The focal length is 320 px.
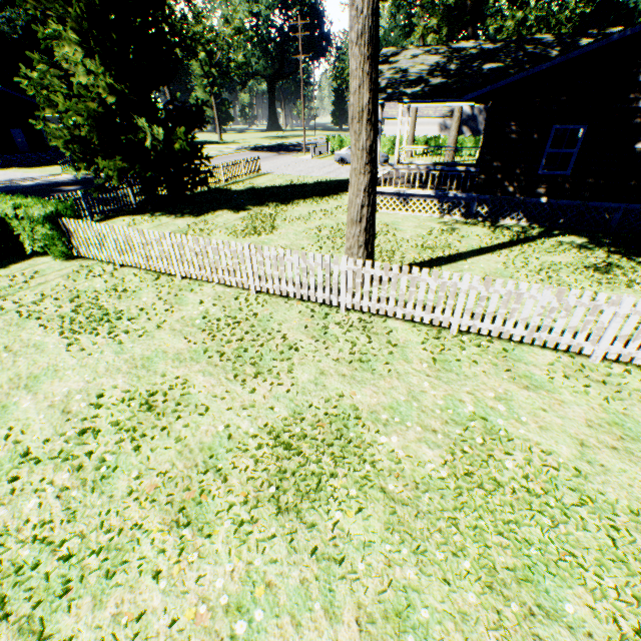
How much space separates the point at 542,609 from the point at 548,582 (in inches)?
10.9

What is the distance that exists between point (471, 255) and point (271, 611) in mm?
10504

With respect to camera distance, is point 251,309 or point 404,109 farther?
point 404,109

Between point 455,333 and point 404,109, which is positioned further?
point 404,109

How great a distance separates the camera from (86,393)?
18.2 ft

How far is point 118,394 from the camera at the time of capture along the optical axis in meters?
5.53

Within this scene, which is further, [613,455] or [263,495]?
[613,455]

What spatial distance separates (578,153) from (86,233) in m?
17.0

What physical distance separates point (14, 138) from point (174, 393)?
49.4 meters

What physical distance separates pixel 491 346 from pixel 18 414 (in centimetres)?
851

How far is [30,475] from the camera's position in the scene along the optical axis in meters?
4.29

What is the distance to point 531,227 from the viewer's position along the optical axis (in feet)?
42.2

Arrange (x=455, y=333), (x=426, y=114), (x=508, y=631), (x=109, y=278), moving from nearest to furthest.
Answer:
(x=508, y=631) < (x=455, y=333) < (x=109, y=278) < (x=426, y=114)

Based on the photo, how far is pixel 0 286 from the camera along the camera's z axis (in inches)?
360

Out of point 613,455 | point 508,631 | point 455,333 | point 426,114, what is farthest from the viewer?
point 426,114

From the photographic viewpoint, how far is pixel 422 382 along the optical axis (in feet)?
18.6

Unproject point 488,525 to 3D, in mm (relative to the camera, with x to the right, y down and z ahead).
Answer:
(1927, 2353, 3682)

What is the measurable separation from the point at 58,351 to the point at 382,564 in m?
7.11

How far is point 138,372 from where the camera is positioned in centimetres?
600

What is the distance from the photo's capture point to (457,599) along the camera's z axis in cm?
313

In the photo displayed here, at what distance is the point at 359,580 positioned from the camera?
327 cm

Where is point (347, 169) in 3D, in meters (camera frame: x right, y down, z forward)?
(2.28, -12.94, 27.52)

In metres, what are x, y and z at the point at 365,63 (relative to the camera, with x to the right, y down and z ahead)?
(0.86, -4.95, 6.18)
